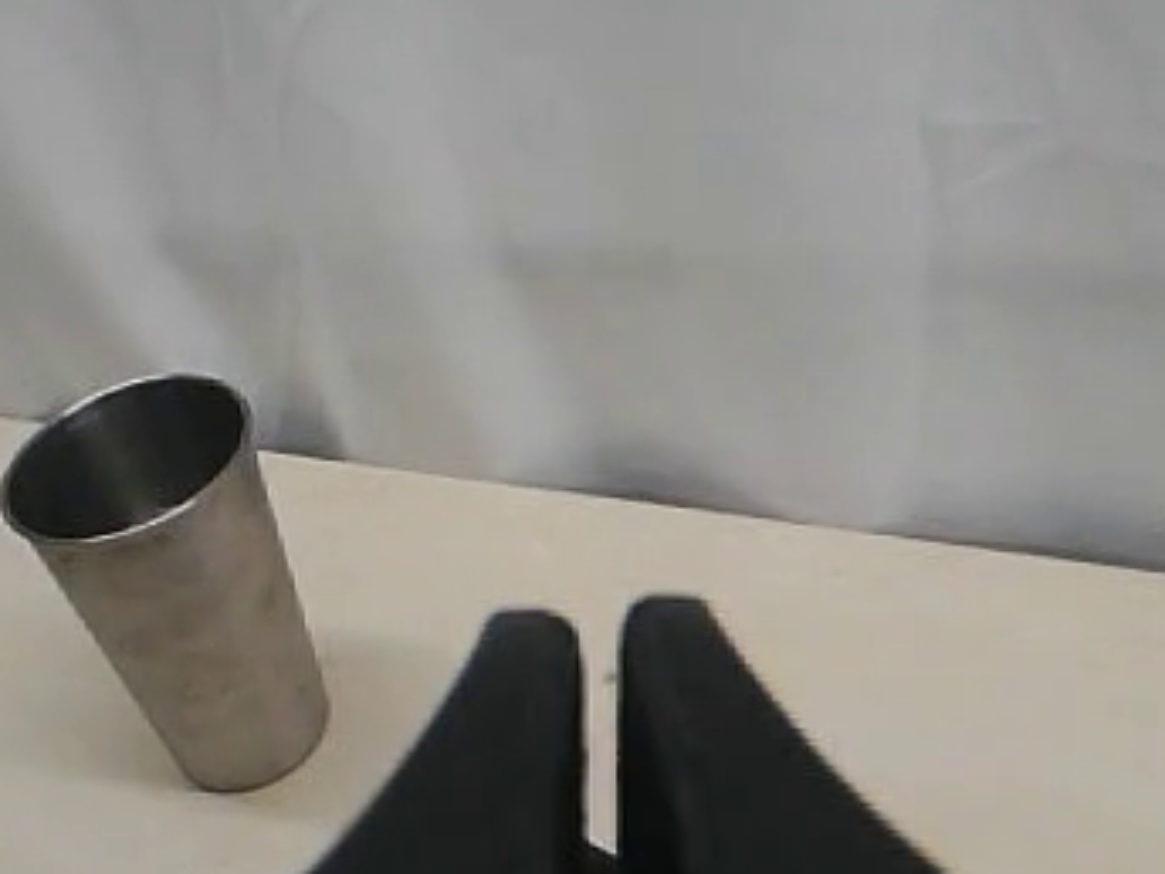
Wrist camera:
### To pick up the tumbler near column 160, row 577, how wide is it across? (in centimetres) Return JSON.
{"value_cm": 7.8}

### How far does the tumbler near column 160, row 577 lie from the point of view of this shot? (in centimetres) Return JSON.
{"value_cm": 57.3}

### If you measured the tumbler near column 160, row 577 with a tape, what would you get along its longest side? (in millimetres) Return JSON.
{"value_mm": 161}

